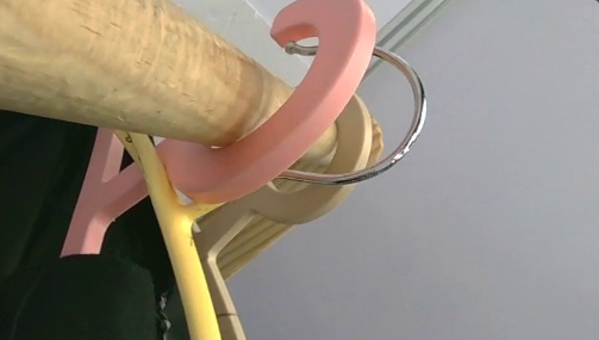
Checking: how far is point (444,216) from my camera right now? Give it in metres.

It's 0.829 m away.

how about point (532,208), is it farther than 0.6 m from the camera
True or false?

true

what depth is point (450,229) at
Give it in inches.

I'd say 32.7 in.

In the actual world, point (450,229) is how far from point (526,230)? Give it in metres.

Looks like 0.107 m.

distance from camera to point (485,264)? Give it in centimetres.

Estimated at 82.9 cm.

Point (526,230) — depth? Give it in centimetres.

Around 80.3 cm.

